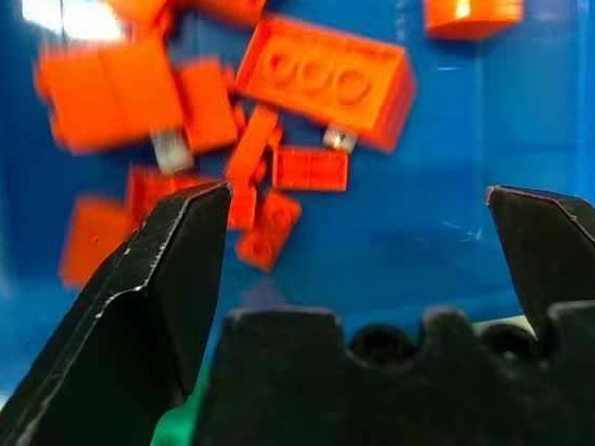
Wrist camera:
Q1. Can the hand, opened 1 inch, get around the long orange block near <259, 248>? Reply YES or NO.
A1. YES

Q2. What's the depth to the long orange block near <259, 248> (inches)? Tell me briefly.
A2. 6.5 inches from the camera.

Q3. how long the long orange block near <259, 248> is (inches)? Tell me briefly.
A3. 1.2 inches end to end.

